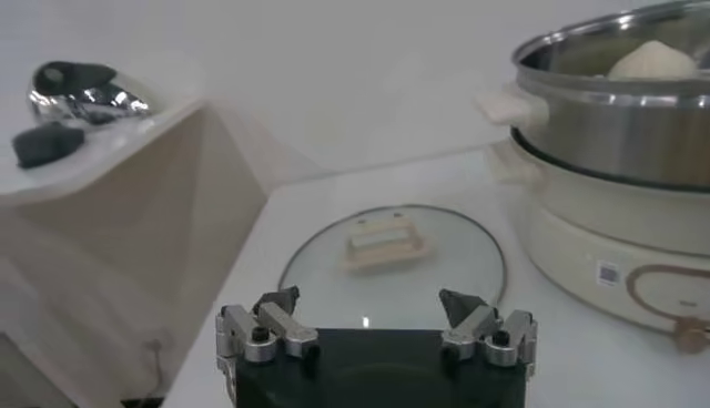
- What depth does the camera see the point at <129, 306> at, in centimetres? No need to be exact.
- I'd estimate 98 centimetres.
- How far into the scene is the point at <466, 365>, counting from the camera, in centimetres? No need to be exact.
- Its depth is about 14 centimetres.
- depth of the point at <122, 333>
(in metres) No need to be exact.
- 1.04 metres from the camera.
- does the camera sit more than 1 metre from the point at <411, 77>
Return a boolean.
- False
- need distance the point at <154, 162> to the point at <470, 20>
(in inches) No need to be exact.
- I get 26 inches.
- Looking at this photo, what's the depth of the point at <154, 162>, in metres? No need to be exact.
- Around 0.75 metres.
